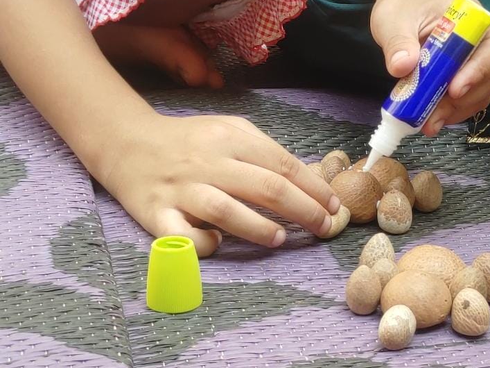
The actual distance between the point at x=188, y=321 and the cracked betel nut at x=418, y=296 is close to 11 cm.
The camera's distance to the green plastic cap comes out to 59 cm.
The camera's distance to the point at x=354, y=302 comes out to 61 cm.
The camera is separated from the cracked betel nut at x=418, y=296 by 60 cm.
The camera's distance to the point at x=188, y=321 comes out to 59 cm.
